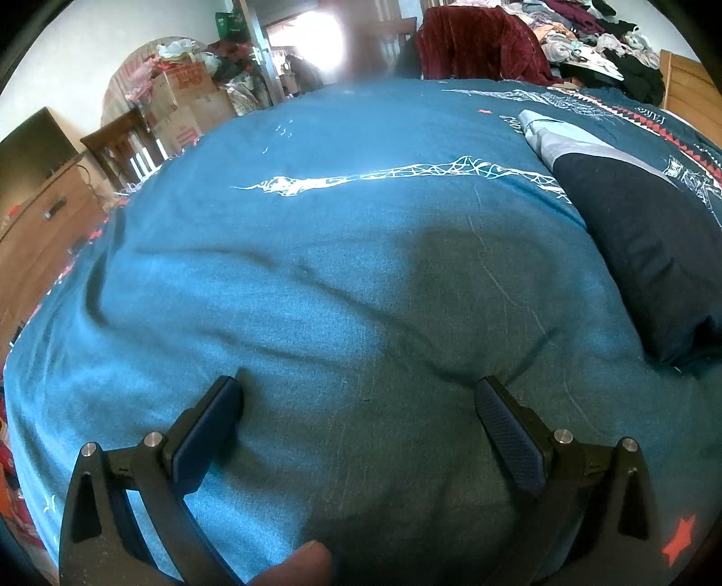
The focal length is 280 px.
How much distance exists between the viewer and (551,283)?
0.391ft

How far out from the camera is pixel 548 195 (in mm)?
171

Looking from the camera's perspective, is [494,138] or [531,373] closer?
[531,373]

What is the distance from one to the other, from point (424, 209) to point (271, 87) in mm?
2305

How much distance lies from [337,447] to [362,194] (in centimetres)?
17.6

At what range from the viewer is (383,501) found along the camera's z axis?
0.233 feet

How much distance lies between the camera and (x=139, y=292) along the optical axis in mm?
164

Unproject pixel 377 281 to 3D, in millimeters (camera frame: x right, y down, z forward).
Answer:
(8, -9, 134)

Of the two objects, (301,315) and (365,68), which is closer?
(301,315)

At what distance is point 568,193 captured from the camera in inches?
6.86

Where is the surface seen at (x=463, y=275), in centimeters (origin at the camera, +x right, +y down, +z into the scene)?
(5.1, -1.3, 13.0)

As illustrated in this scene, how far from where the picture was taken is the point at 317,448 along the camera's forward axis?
8.5 cm

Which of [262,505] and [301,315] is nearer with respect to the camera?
[262,505]

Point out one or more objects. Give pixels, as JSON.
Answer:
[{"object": "dark red cloth", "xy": [478, 40]}, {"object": "wooden chair", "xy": [126, 149]}, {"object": "dresser", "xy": [40, 238]}]

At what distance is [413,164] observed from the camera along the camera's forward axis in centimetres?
22.9

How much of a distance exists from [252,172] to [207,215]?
90mm

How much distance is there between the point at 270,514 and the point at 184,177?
0.45 metres

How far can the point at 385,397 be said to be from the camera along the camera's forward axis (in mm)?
96
